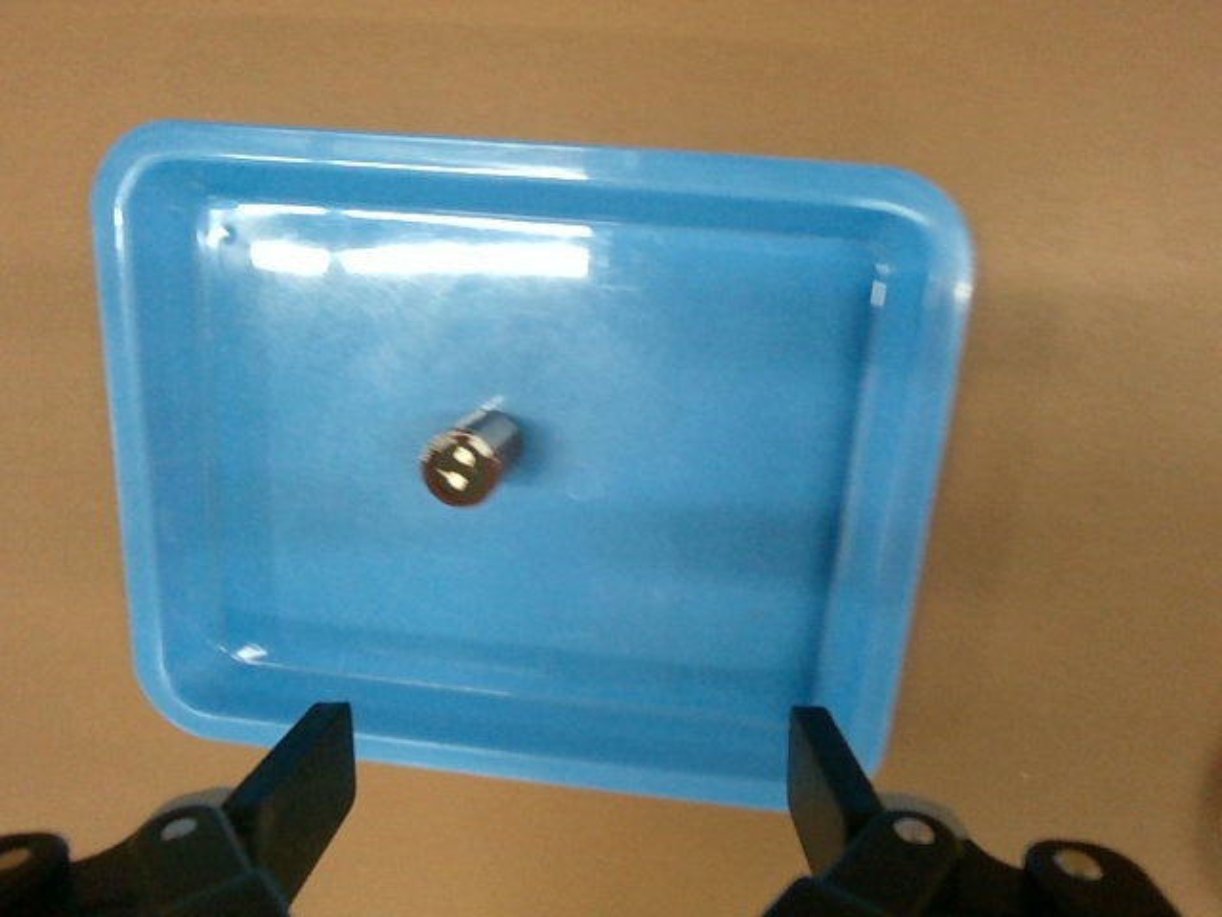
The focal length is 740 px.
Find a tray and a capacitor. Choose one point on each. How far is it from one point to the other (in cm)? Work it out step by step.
Tray: pixel (764, 574), depth ≈ 32.8 cm
Capacitor: pixel (472, 455), depth ≈ 27.0 cm
Gap in the image plane ≈ 12.9 cm
Depth gap = 32.8 − 27.0 = 5.8 cm
Total distance = √(gap in the image plane² + depth gap²) = √(12.9² + 5.8²) = 14.1 cm
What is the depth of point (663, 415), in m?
0.314
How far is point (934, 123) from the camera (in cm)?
27.9
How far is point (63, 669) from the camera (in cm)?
36.8
